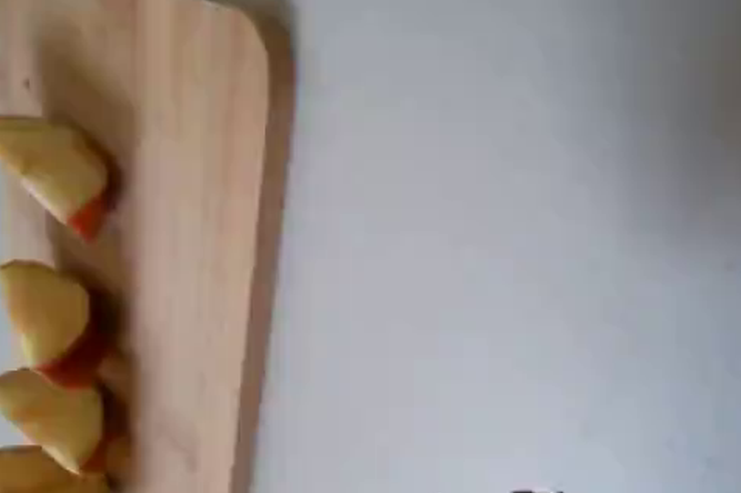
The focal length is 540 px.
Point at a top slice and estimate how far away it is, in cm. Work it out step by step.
Position in the image: (44, 160)
Endpoints: (22, 184), (79, 127)
Span in the image = √((79 - 22)² + (184 - 127)²) = 81 px
Real span ≈ 2.8 cm
Depth = focal length · real span / span in the image = 540 · 2.8 / 81 = 18.7 cm
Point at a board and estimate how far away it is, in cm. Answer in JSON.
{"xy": [205, 197], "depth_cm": 16.7}
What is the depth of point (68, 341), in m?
0.195
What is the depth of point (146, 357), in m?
0.209
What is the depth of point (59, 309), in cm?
19.6
